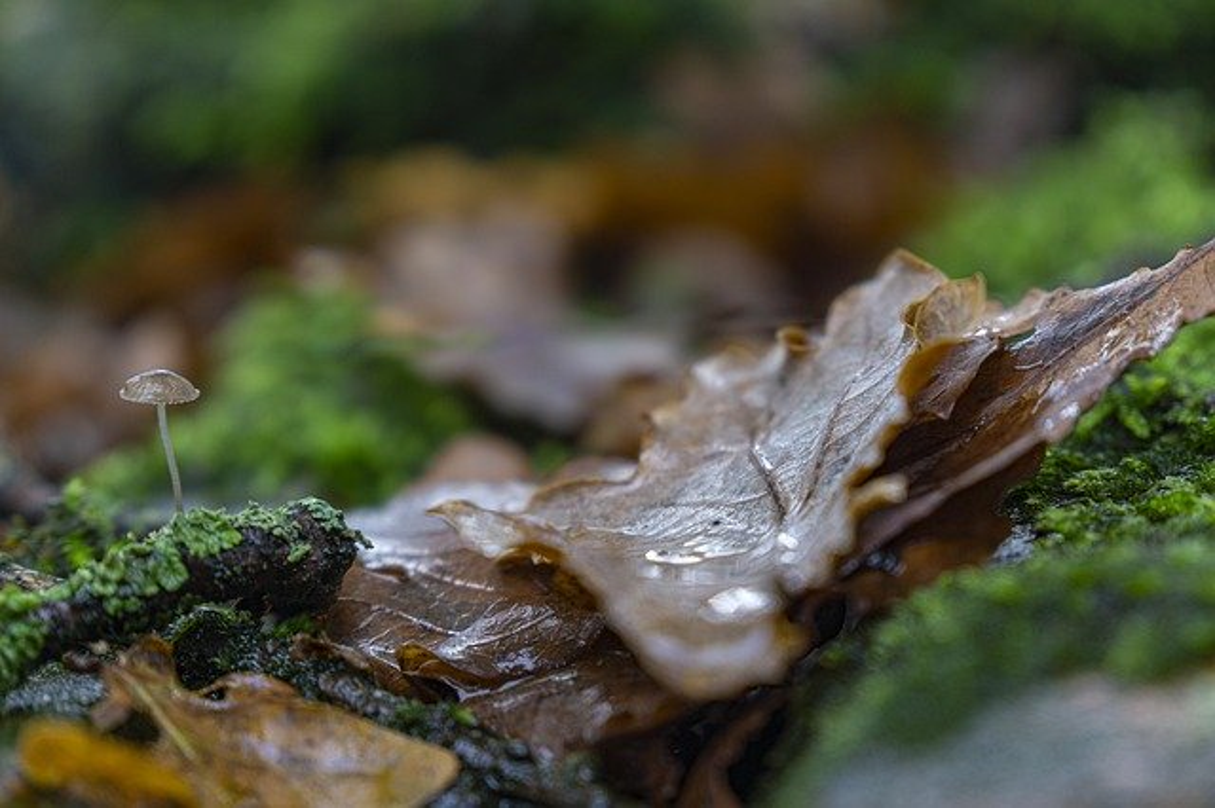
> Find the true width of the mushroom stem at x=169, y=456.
0.1 centimetres
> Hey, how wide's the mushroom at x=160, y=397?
0.9 centimetres
